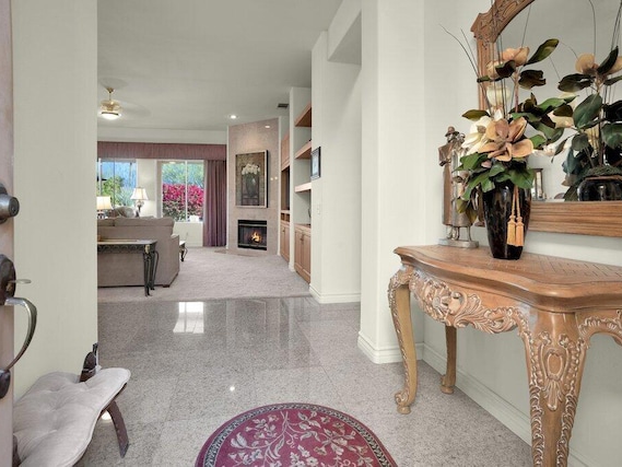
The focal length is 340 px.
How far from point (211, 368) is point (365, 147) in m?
1.85

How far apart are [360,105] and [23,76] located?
3.21 metres

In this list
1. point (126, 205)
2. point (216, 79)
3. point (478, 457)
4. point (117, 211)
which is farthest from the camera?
point (126, 205)

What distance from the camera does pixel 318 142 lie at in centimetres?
396

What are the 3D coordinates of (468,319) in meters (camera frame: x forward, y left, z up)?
(1.16, -0.52, -0.29)

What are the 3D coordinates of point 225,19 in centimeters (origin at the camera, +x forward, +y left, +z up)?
(367, 92, 231)

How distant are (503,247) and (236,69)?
4.77m

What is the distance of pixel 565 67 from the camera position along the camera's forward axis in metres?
1.32

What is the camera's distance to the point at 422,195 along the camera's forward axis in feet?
7.59

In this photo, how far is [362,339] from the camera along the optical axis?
8.25 feet

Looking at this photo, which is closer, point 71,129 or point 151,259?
point 71,129

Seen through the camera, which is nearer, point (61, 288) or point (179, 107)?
point (61, 288)

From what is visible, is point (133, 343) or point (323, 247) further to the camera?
point (323, 247)

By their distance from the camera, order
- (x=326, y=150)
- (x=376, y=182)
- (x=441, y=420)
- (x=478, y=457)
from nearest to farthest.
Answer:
(x=478, y=457)
(x=441, y=420)
(x=376, y=182)
(x=326, y=150)

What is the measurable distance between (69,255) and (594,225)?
7.15 ft

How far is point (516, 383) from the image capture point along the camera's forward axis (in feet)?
5.16

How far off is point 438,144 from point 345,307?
2.02 metres

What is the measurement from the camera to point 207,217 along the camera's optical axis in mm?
9555

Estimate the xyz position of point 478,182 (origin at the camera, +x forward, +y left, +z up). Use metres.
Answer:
(1.35, -0.65, 0.20)

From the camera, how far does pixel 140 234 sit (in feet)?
14.4

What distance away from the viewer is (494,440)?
152 centimetres

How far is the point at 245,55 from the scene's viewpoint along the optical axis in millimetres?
4540

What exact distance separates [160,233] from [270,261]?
2526mm
